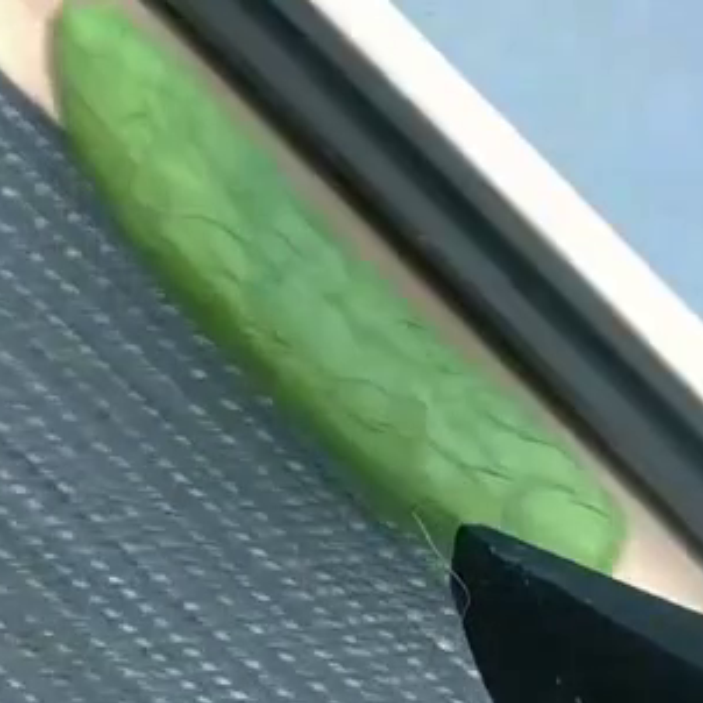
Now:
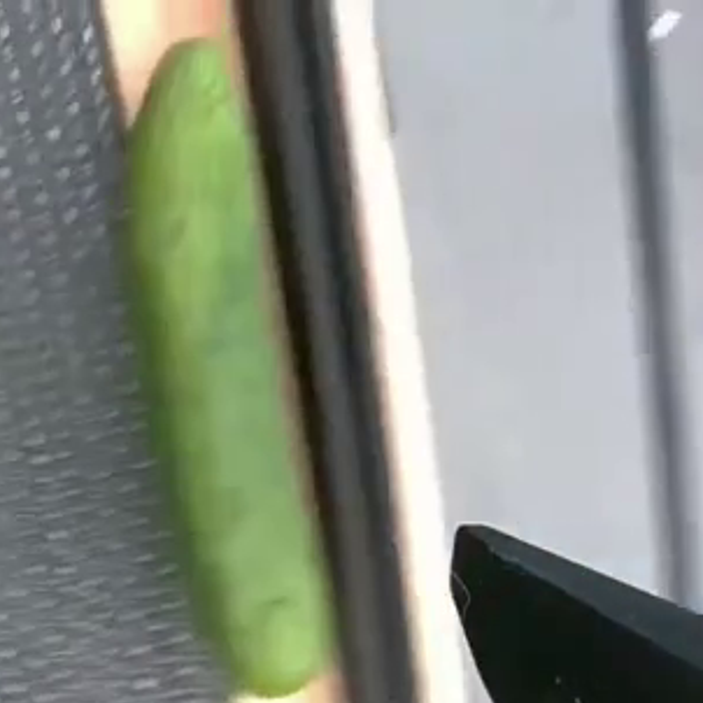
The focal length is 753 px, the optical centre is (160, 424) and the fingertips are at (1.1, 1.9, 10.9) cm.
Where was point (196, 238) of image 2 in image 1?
[184, 187]
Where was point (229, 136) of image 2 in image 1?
[152, 71]
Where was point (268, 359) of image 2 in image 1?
[344, 256]
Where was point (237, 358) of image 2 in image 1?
[307, 277]
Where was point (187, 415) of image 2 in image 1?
[289, 362]
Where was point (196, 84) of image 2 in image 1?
[85, 41]
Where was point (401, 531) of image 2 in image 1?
[654, 353]
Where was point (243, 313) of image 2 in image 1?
[284, 228]
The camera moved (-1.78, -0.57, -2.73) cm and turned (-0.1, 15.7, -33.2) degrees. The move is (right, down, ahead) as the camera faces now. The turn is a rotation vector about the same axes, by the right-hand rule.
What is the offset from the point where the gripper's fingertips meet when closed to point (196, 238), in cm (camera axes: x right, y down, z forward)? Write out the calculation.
Match in image 1: (184, 187)
Lens distortion: small
Without the rotation = (184, 187) rotated by (0.1, -15.7, 33.2) degrees = (115, 178)
Parallax in x = 115 - 196 = -81 px
Pixels from centre = 115 - 160 = -45 px
Depth = (focal length × move right - pixels from centre × move ahead) / parallax = (753 × (-1.78) - (-45) × (-2.73)) / (-81) = (-1340.34 - 122.85) / (-81) = -1463.19 / (-81) = 18.1 cm
Right of the camera = (x - centre x) × depth / focal length = (196 - 160) × 18.1 / 753 = 0.9 cm
Down from the camera = (y - centre y) × depth / focal length = (238 - 424) × 18.1 / 753 = -4.5 cm
Offset = (right, down, depth) - fingertips = (0.9, -4.5, 18.1) - (1.1, 1.9, 10.9) = (-0.2, -6.4, 7.2) cm
Between the fingers? no
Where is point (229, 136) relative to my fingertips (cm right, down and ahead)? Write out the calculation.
Match in image 1: (152, 71)
Lens distortion: small
Without the rotation = (152, 71) rotated by (0.1, -15.7, 33.2) degrees = (152, 64)
Parallax in x = 152 - 229 = -77 px
Pixels from centre = 152 - 160 = -8 px
Depth = (focal length × move right - pixels from centre × move ahead) / parallax = (753 × (-1.78) - (-8) × (-2.73)) / (-77) = (-1340.34 - 21.84) / (-77) = -1362.18 / (-77) = 17.7 cm
Right of the camera = (x - centre x) × depth / focal length = (229 - 160) × 17.7 / 753 = 1.6 cm
Down from the camera = (y - centre y) × depth / focal length = (136 - 424) × 17.7 / 753 = -6.8 cm
Offset = (right, down, depth) - fingertips = (1.6, -6.8, 17.7) - (1.1, 1.9, 10.9) = (0.5, -8.7, 6.8) cm
Between the fingers? no
